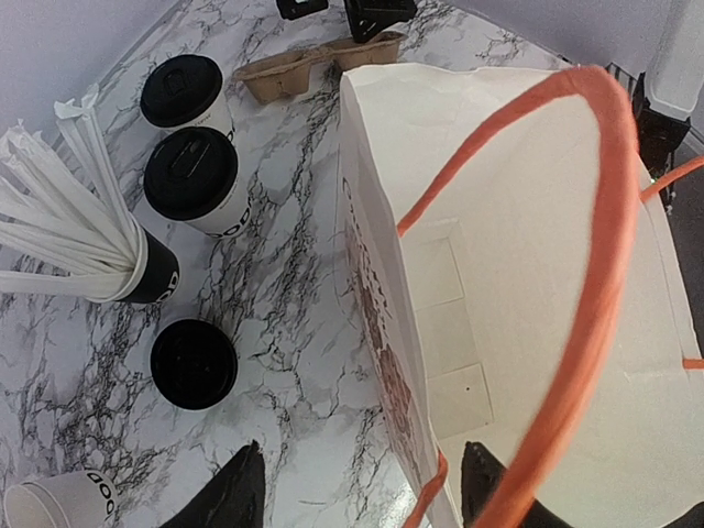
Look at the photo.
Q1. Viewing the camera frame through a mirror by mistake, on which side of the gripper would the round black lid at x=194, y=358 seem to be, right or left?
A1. Right

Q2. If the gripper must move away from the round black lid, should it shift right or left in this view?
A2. Right

